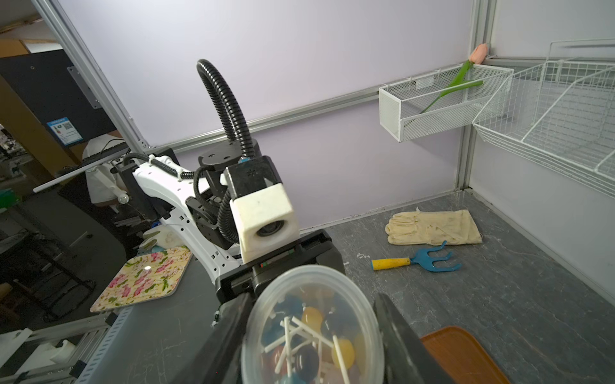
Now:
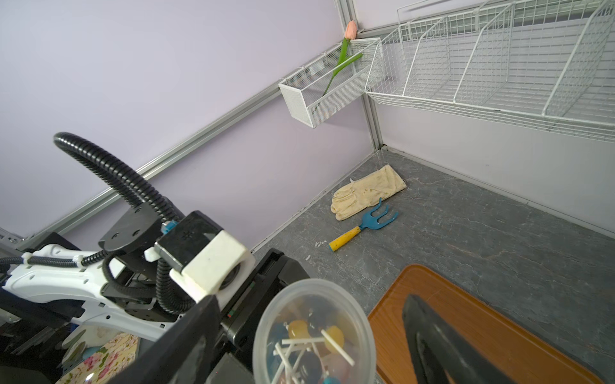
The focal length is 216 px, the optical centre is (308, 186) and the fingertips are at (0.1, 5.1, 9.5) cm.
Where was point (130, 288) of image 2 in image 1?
[208, 204]
